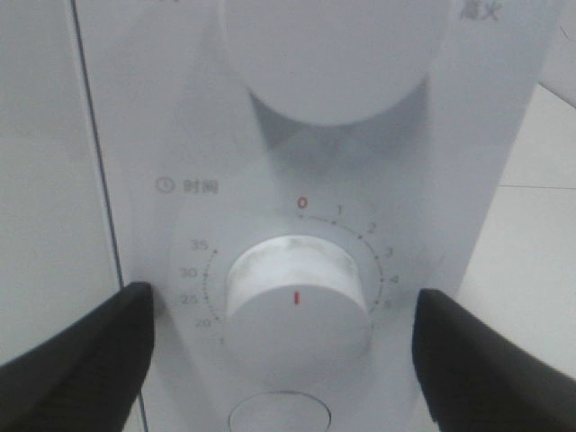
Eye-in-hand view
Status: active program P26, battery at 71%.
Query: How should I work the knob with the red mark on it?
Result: Grip its sides and twist gently.
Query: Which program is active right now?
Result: The active program is P26.
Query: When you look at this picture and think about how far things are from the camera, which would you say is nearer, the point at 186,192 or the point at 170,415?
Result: The point at 186,192 is in front.
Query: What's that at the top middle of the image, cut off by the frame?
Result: Another round white knob.
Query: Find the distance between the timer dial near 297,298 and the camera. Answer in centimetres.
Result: Maybe 10.2 cm.
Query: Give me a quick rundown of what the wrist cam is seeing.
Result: Close-up of a white appliance control panel with a numbered timer knob in the middle and part of another knob above it. Below the timer there's an oval outline that looks like a button. Two dark gripper fingers come in from the lower left and right, on either side of the timer knob.
